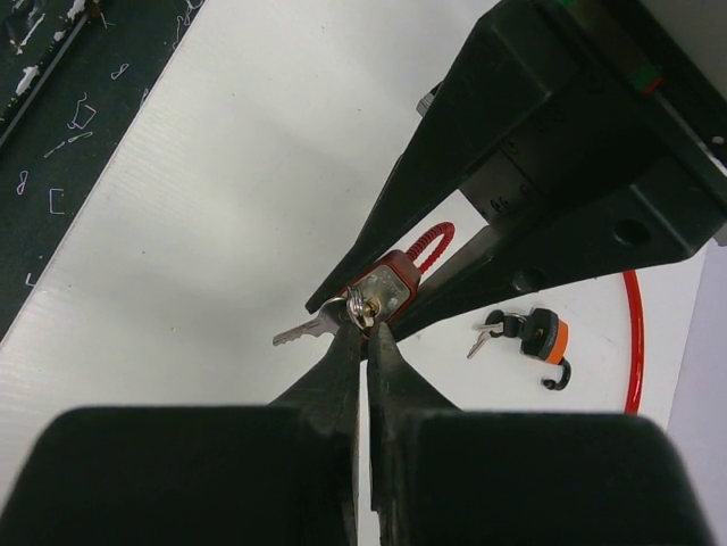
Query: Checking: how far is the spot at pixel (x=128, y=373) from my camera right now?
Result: 236 millimeters
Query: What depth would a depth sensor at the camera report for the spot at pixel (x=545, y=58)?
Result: 88 millimeters
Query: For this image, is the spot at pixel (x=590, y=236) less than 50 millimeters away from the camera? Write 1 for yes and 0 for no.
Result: 0
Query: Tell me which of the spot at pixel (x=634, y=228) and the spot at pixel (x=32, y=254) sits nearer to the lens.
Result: The spot at pixel (x=634, y=228)
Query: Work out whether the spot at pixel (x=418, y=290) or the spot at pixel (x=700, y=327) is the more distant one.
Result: The spot at pixel (x=700, y=327)
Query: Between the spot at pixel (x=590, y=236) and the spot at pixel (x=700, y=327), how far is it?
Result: 661 millimeters
